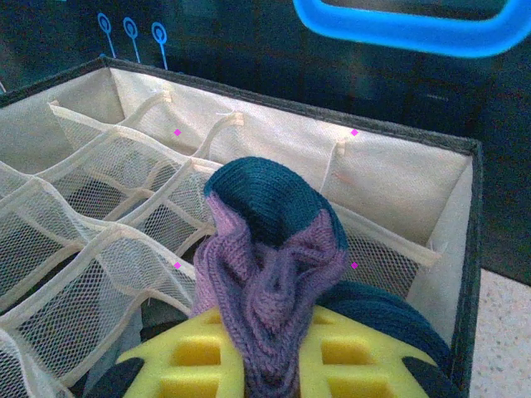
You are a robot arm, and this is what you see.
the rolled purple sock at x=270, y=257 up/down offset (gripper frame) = 2.0 centimeters up.
